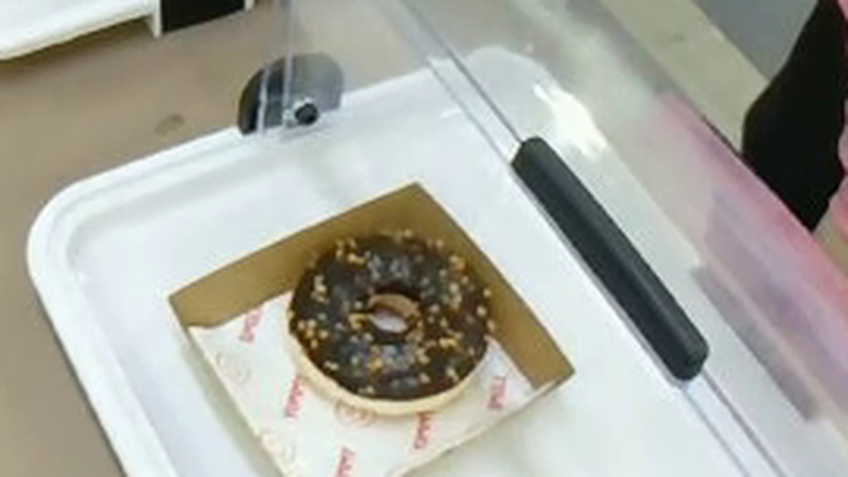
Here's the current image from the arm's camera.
The width across the donut seen at (387, 315) works out to 9.2 cm.
